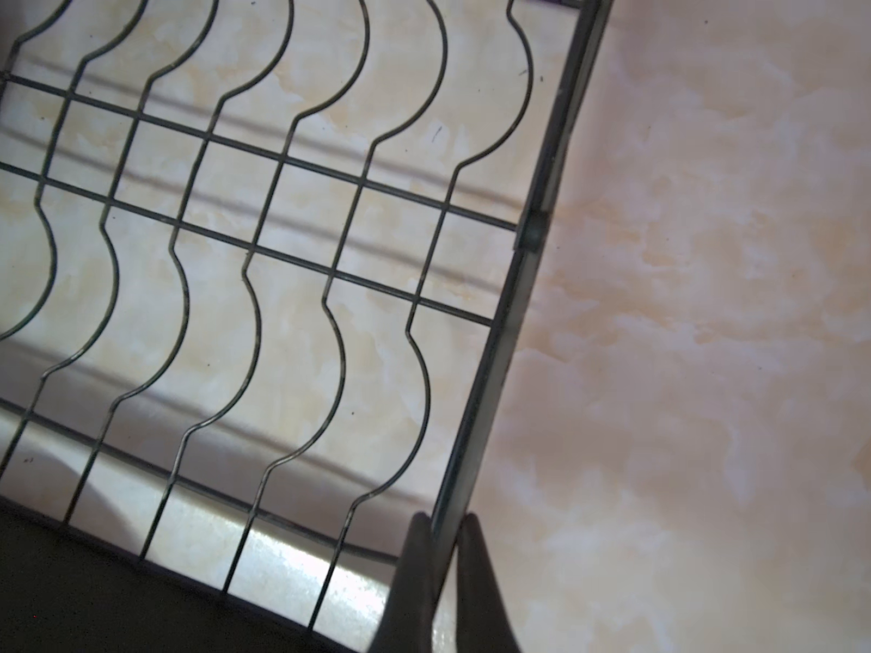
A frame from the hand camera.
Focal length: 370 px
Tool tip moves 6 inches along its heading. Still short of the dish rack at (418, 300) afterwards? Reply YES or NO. NO
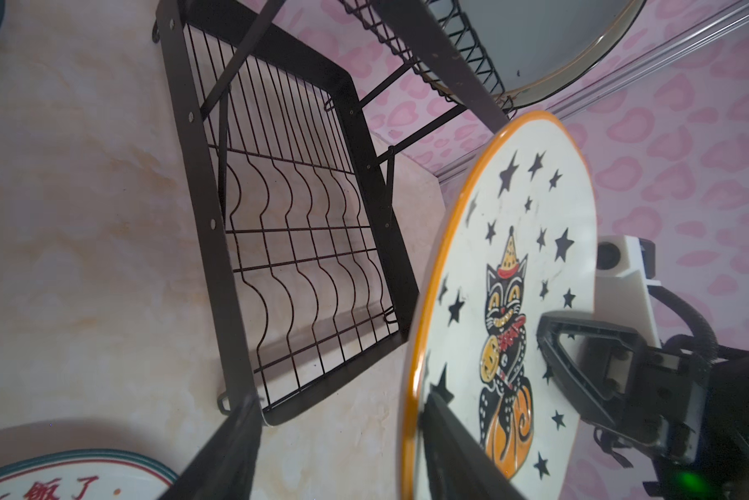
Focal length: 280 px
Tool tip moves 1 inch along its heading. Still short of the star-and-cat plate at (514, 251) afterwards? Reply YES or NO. YES
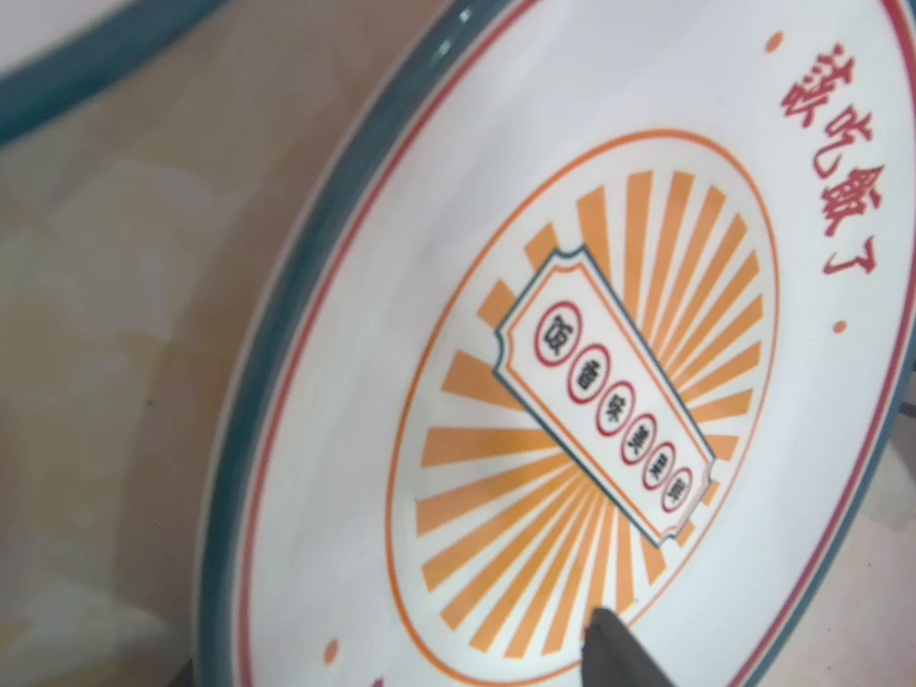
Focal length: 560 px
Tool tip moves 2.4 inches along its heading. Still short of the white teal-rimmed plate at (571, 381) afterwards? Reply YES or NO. NO
